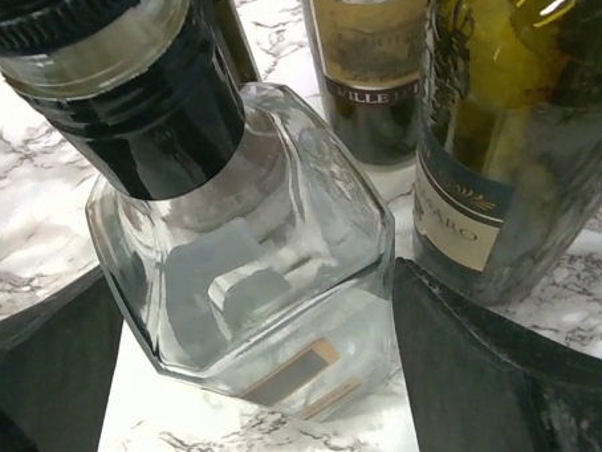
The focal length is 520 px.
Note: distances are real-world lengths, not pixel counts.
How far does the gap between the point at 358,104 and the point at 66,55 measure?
0.224 metres

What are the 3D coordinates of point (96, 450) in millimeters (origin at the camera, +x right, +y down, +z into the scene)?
(-48, 52, 121)

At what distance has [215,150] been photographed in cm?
9.3

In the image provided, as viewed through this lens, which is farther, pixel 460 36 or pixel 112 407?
pixel 112 407

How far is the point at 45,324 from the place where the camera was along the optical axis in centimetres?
9.7

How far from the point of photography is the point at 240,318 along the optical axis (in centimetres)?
12.1

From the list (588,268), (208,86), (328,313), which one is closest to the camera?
(208,86)

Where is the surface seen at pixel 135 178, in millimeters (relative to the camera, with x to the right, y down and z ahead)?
(-29, -8, 90)

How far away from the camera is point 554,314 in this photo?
0.287 m

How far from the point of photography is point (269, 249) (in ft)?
0.380

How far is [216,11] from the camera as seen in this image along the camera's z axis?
177 mm

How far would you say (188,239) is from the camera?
11.1 cm

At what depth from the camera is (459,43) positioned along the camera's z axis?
14.0cm

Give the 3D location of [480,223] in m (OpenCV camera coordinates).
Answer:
(0.066, -0.001, 0.193)

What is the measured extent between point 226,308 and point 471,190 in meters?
0.100

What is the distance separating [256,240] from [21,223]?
322 millimetres

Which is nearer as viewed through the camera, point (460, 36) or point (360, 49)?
point (460, 36)

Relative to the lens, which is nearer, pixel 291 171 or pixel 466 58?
pixel 291 171

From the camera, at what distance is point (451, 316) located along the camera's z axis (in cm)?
10.1

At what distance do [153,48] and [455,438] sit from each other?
0.083 m

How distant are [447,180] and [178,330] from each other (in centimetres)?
11.0

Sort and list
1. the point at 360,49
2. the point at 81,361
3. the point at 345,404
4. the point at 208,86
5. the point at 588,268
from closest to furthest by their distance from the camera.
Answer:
1. the point at 208,86
2. the point at 81,361
3. the point at 360,49
4. the point at 345,404
5. the point at 588,268

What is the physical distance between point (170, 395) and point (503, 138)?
0.239 meters
